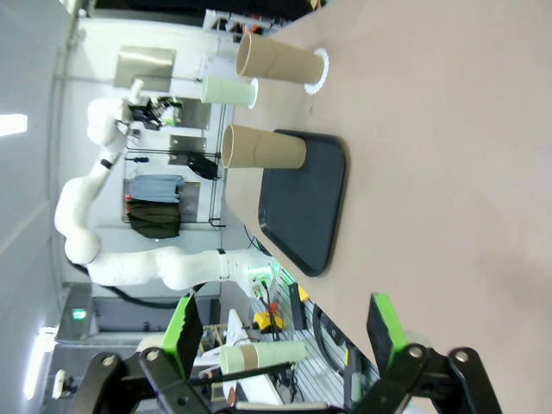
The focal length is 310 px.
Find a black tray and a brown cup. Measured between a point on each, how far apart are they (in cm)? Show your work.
Black tray: at (299, 203), depth: about 64.5 cm
Brown cup: at (247, 147), depth: about 55.9 cm
Difference across the image: about 14.0 cm
Depth difference = 64.5 - 55.9 = 8.6 cm
Total distance = sqrt(difference across the image^2 + depth difference^2) = sqrt(14.0^2 + 8.6^2) = 16.4 cm
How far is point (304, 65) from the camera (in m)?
0.550
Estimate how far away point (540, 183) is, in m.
0.215
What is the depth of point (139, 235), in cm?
419.9
